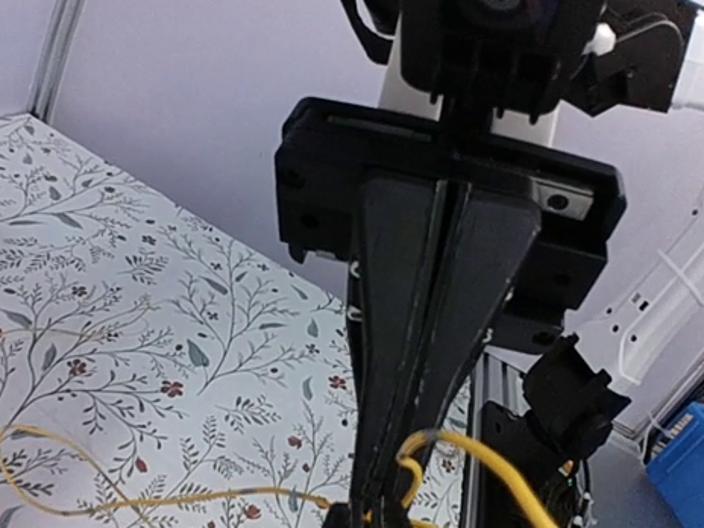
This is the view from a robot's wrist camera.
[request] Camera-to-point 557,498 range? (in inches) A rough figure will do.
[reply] Maybe 18 inches.
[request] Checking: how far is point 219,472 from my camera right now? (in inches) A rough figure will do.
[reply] Roughly 13 inches from the viewpoint.
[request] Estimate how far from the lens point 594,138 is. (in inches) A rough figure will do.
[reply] Around 21 inches.
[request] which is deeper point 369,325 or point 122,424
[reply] The farther one is point 122,424.
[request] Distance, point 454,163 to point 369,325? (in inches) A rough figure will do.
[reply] Roughly 2 inches.
